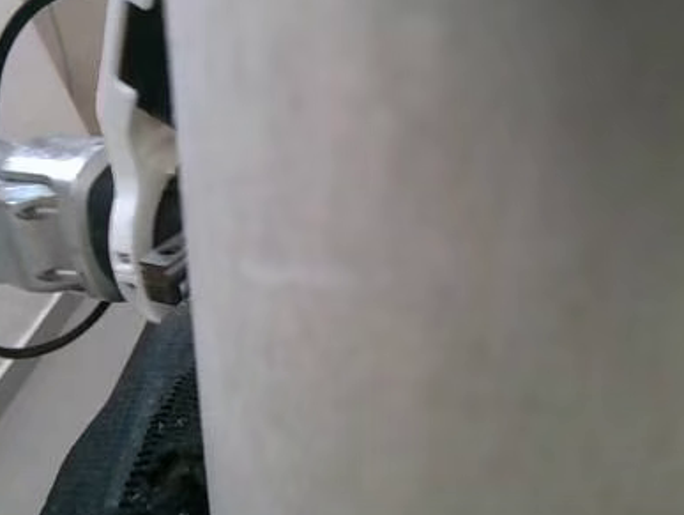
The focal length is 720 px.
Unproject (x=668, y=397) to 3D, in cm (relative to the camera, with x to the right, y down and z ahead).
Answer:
(2.4, 1.0, 5.3)

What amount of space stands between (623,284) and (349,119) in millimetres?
21

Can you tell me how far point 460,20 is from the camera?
0.135 ft

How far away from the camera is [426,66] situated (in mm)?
43

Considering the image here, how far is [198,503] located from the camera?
0.06m

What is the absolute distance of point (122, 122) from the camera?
7.95 inches

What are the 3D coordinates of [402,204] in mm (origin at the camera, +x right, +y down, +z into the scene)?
(4, -3, 47)

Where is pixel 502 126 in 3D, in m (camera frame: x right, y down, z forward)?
(0.010, -0.008, 0.044)

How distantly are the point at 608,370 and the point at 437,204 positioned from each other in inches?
0.69

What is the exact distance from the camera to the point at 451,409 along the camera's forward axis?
0.176ft

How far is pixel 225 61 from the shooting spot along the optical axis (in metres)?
0.05

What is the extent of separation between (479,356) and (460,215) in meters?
0.01

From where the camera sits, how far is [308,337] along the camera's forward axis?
54mm

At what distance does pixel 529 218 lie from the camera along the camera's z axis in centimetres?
4.6

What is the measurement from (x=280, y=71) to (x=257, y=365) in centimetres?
2.4

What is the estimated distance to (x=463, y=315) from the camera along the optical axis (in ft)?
0.16

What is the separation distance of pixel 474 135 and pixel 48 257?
9.86 inches
